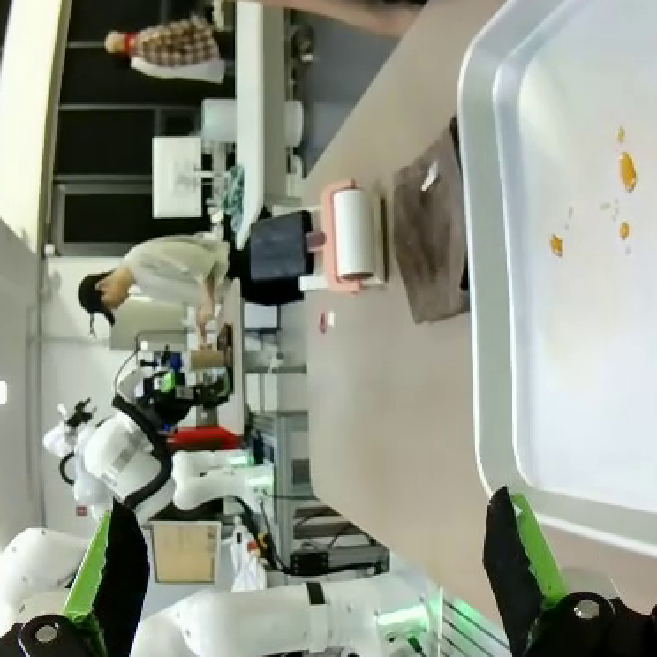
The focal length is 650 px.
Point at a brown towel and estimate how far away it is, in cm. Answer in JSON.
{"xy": [431, 246], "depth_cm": 59.1}
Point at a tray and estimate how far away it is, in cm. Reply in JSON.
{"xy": [647, 364], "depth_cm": 32.0}
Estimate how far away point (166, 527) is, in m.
3.187
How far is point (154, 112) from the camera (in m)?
6.063
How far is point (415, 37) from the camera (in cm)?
64.6
